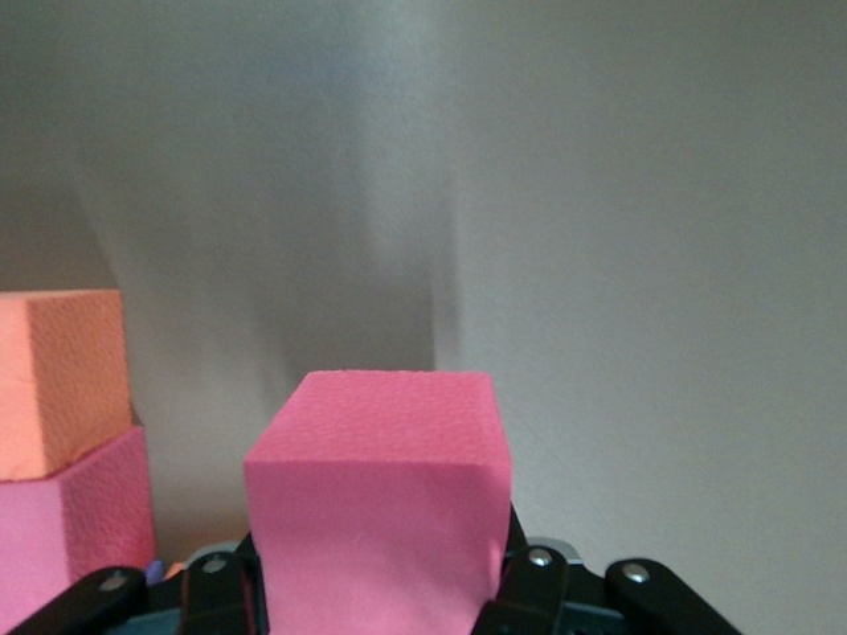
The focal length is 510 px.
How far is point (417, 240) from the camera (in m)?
0.229
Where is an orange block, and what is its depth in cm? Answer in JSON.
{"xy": [62, 349], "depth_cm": 17.7}
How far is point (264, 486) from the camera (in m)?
0.107
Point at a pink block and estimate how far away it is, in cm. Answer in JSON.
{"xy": [377, 475], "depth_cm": 10.6}
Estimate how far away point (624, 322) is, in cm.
24.0
